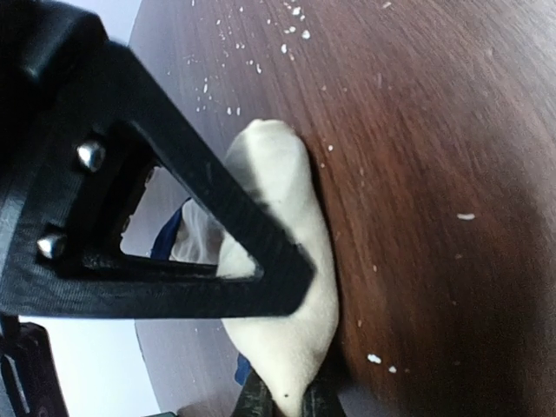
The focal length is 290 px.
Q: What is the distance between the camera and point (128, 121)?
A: 5.0 cm from the camera.
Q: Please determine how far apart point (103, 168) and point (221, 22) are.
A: ~14.2 cm
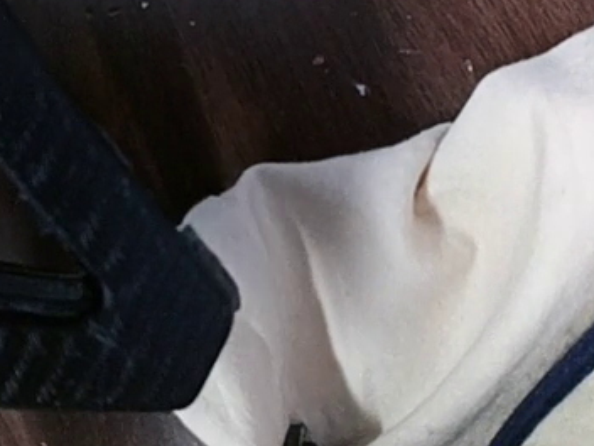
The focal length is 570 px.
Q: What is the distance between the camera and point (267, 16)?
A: 10.5 cm from the camera.
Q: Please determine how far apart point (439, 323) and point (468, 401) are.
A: ~1.3 cm
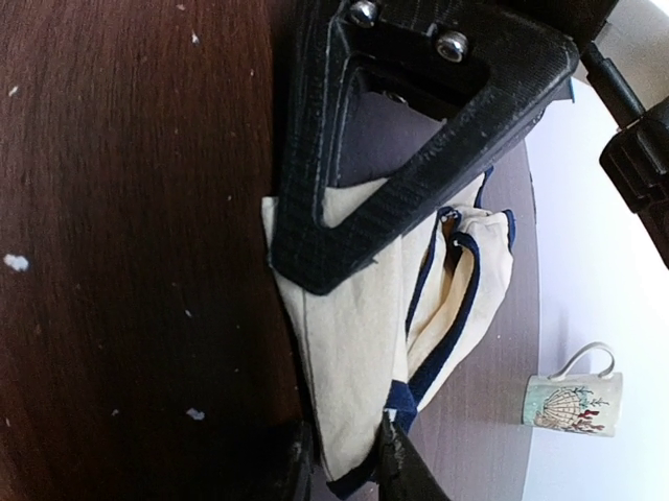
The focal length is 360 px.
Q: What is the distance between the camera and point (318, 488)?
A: 9.9 cm from the camera.
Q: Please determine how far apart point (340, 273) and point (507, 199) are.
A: ~29.7 cm
